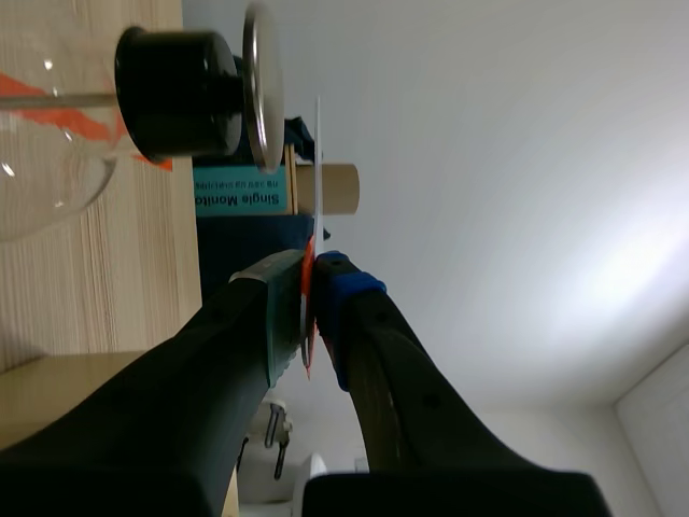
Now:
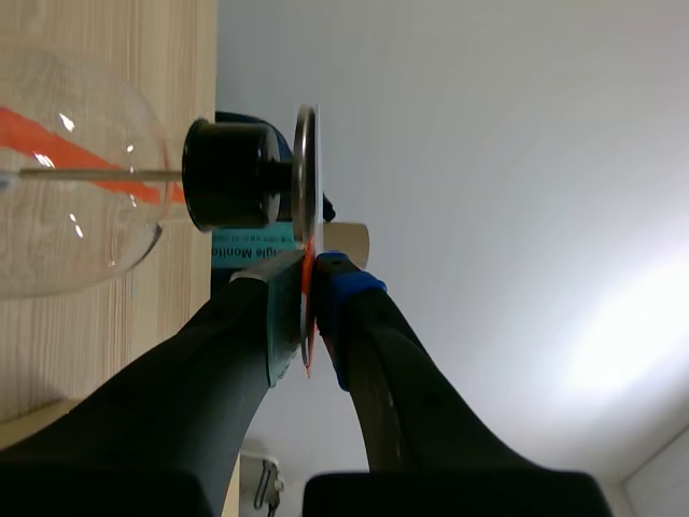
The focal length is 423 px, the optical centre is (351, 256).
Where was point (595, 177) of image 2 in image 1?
[593, 104]
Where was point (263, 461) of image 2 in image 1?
[270, 405]
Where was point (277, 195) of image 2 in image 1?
[236, 117]
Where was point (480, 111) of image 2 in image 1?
[472, 38]
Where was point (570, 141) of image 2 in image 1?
[567, 67]
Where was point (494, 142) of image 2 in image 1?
[487, 72]
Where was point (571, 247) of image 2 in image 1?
[567, 180]
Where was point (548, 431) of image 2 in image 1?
[543, 362]
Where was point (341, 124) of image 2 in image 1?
[325, 60]
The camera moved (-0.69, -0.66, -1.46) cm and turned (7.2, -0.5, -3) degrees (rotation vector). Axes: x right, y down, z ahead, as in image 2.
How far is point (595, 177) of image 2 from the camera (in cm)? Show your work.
In image 1: (593, 104)
Lens distortion: small
Without the rotation = (593, 104) rotated by (-7.2, 0.5, 3) degrees = (596, 173)
Disparity in y = 173 - 177 = -4 px, too small to triangulate
Depth ≈ 109.9 cm
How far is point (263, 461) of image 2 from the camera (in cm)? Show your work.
In image 1: (270, 405)
Lens distortion: small
Without the rotation = (270, 405) rotated by (-7.2, 0.5, 3) degrees = (260, 463)
Disparity in x = 260 - 263 = -3 px, too small to triangulate
Depth ≈ 191.4 cm
